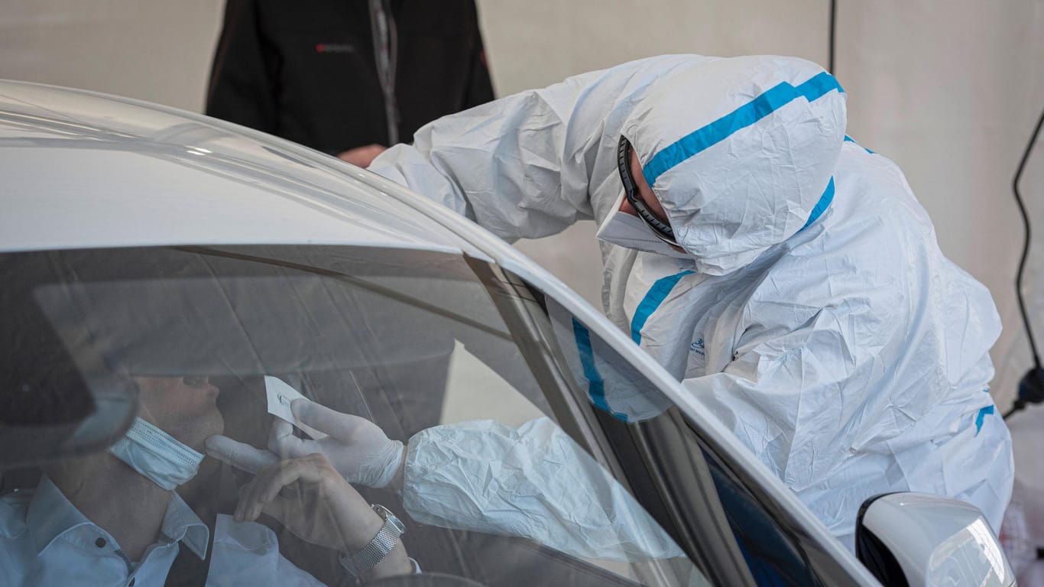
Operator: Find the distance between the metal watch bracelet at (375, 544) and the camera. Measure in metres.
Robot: 1.1 metres
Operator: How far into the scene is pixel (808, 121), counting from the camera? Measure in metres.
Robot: 1.5 metres
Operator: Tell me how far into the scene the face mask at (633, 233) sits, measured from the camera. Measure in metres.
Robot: 1.7 metres
